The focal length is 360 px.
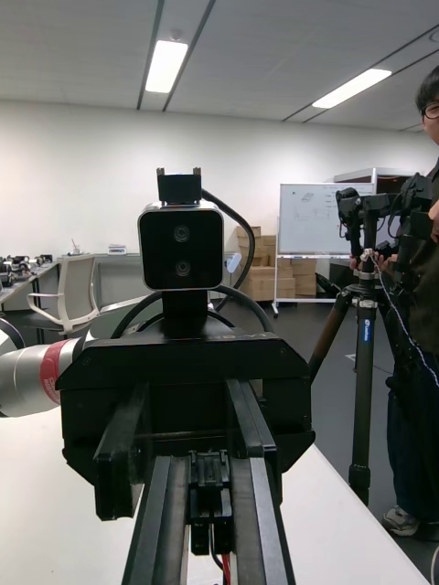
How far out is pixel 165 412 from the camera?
16.5 centimetres

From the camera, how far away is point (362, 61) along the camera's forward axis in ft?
13.174

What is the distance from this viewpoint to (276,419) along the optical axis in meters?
0.171

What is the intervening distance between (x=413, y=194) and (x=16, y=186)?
5.437 m

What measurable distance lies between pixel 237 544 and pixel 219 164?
5924mm

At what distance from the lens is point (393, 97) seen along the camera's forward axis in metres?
4.998

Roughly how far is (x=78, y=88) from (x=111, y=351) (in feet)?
18.203

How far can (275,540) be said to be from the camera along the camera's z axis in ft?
0.238

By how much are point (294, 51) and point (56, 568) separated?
179.74 inches

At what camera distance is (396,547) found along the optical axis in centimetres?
53.0

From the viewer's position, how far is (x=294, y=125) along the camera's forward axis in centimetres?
589.2

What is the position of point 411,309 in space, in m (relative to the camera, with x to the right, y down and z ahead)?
(0.495, 0.040, 0.899)

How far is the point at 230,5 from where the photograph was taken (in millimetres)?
3039

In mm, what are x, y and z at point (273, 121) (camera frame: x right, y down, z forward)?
(955, -2814, 5832)

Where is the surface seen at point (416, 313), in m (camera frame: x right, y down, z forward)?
(0.501, 0.051, 0.886)

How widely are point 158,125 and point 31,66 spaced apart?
1.825 meters

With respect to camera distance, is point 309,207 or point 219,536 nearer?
point 219,536

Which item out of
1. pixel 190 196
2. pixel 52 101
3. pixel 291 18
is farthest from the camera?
pixel 52 101

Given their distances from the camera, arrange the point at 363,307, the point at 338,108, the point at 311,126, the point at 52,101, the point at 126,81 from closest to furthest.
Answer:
the point at 363,307 → the point at 126,81 → the point at 52,101 → the point at 338,108 → the point at 311,126

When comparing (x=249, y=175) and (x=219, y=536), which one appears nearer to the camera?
(x=219, y=536)

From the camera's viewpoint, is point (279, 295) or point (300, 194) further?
point (279, 295)

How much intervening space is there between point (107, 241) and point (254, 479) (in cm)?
550.0

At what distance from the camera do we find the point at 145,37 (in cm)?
353.0
